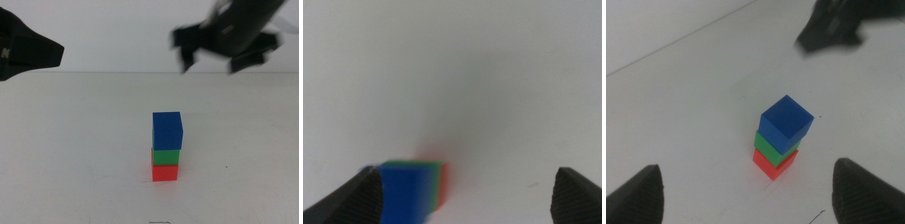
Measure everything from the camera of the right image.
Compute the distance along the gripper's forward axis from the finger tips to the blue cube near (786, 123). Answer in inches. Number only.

9.0

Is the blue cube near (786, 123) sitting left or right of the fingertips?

right

